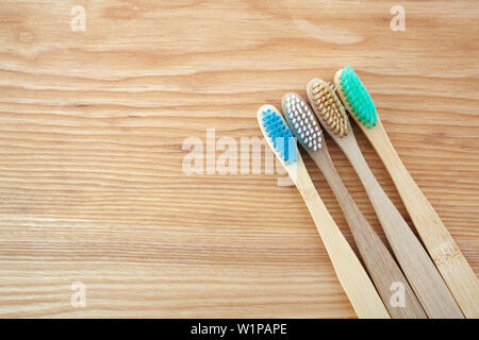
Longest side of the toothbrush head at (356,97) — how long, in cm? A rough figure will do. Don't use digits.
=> Three centimetres.
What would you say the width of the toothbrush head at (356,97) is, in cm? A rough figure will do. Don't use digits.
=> One centimetre.
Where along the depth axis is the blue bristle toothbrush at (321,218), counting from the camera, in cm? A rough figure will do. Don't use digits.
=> Twenty-seven centimetres.
